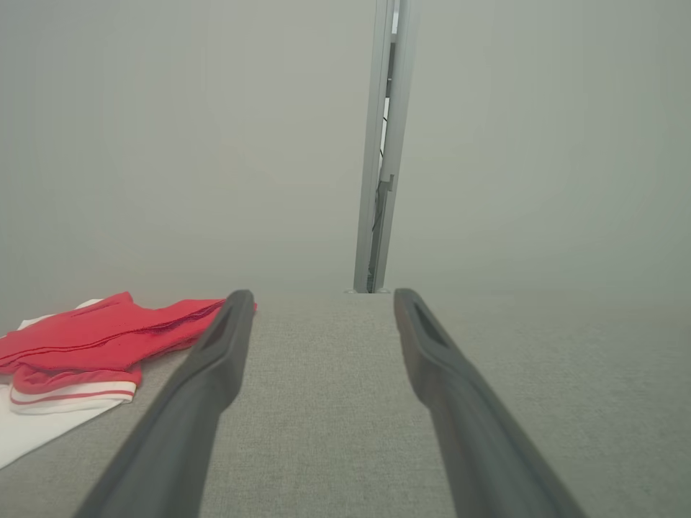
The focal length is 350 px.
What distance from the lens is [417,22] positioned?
64.5 cm

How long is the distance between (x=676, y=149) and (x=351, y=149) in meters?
0.680

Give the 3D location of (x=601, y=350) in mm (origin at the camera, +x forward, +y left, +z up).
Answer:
(392, -280, -101)

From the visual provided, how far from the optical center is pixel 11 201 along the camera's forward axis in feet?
2.200

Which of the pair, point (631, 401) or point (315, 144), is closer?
point (631, 401)

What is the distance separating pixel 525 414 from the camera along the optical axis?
28.9cm

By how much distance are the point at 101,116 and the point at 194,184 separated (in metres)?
0.200

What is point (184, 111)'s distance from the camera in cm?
64.7

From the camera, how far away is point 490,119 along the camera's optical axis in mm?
709

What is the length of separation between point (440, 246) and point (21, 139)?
0.863m

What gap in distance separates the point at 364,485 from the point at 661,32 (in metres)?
0.927

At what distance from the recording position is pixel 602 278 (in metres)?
0.845

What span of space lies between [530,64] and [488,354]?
0.590 meters

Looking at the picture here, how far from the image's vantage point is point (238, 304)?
91 millimetres

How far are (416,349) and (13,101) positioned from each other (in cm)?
87.7

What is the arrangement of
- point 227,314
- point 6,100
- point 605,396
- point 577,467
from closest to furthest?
point 227,314 → point 577,467 → point 605,396 → point 6,100

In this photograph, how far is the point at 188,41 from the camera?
61.0cm

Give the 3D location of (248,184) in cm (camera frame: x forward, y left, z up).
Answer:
(70.5, 19.5, 14.9)

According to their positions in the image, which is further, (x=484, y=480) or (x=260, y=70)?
(x=260, y=70)

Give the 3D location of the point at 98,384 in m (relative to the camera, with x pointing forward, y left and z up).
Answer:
(0.275, 0.204, -0.104)

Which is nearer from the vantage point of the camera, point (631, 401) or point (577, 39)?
point (631, 401)

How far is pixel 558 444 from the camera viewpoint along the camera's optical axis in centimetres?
26.2

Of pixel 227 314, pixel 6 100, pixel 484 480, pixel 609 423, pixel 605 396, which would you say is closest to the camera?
pixel 484 480
